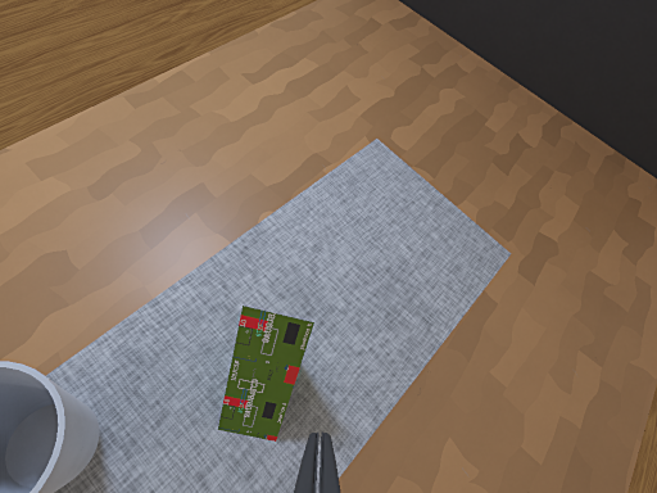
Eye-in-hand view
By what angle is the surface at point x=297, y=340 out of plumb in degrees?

35°

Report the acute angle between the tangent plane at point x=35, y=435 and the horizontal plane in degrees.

0°

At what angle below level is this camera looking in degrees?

61°

